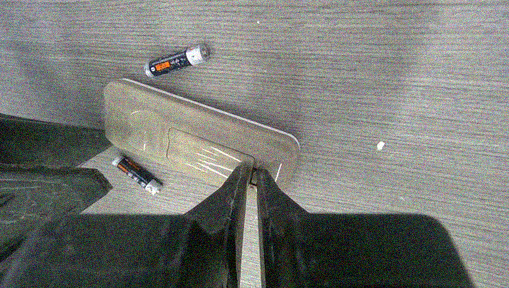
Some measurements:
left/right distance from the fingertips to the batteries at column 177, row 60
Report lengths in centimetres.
Best guess: 4.3 cm left.
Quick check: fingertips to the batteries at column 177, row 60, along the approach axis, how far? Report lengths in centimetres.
About 5.2 cm.
